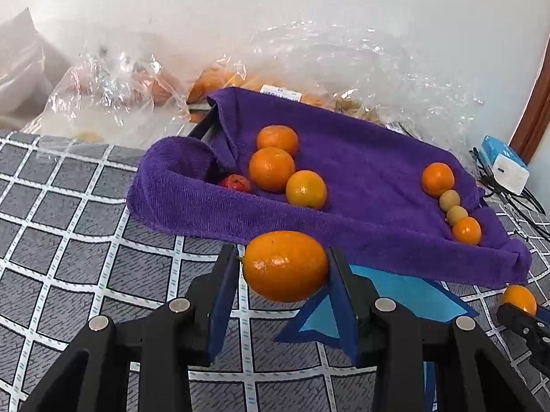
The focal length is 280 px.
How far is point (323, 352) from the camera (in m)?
0.132
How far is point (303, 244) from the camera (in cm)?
10.7
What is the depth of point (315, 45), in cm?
36.8
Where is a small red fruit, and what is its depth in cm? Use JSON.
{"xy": [244, 181], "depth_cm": 20.6}
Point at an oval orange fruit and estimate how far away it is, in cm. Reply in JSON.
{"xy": [307, 189], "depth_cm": 20.7}
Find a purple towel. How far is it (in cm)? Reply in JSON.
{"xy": [379, 216], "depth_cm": 24.2}
